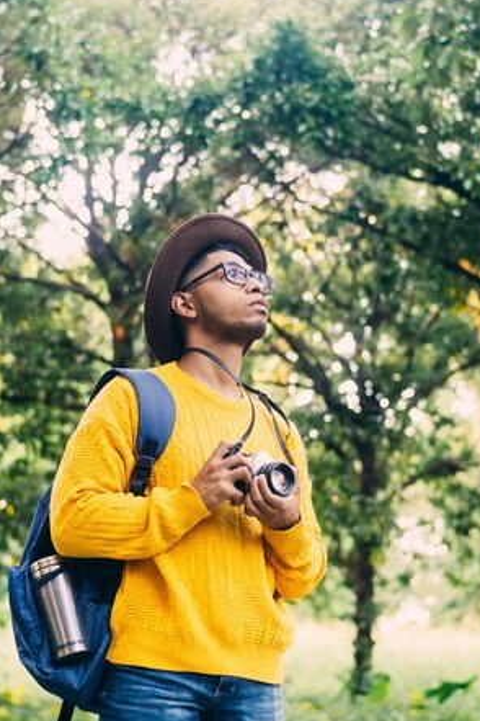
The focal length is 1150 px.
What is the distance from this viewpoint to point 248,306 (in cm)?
306

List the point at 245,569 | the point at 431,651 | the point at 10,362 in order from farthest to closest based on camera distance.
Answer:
the point at 431,651 → the point at 10,362 → the point at 245,569

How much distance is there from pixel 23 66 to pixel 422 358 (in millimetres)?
4845

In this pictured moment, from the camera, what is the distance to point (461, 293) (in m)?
9.84

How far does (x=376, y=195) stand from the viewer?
405 inches

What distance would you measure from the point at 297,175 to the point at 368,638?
4522 millimetres

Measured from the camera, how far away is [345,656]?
18.3 m

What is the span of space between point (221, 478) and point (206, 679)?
1.53ft

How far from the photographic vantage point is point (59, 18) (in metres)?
8.85

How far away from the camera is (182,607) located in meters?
2.64

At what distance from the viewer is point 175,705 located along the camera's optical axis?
2.62 metres

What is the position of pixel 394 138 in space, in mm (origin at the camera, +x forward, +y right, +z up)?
(9657, 1306, 1879)

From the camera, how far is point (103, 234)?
11.1m

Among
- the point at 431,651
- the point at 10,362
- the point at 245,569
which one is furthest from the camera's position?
the point at 431,651

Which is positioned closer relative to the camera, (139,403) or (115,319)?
(139,403)

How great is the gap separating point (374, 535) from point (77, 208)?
4.08 meters

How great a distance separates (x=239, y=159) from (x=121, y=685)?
324 inches

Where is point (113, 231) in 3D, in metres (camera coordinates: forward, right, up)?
(10.91, -1.21, 1.24)

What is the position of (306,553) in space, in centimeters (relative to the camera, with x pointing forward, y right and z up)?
(285, 16, -47)

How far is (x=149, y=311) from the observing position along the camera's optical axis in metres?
3.21

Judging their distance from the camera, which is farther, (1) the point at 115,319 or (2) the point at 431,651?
(2) the point at 431,651

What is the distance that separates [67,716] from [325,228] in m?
8.51
